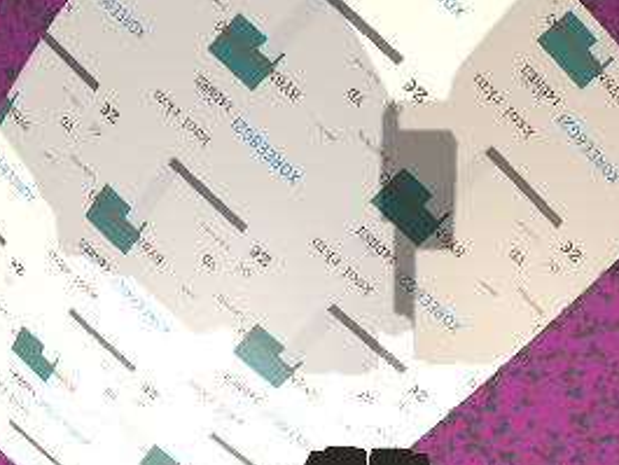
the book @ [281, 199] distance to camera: 13 cm
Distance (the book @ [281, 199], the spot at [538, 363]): 8 cm
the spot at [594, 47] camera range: 11 cm
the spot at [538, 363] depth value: 14 cm
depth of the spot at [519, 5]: 11 cm
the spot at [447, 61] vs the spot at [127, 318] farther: The spot at [127, 318]
